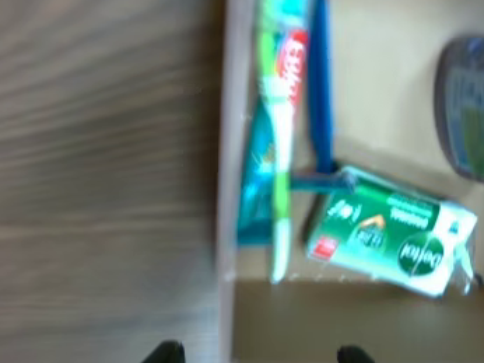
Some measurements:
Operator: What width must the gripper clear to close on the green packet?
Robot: 0.054m
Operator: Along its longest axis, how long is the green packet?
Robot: 0.094m
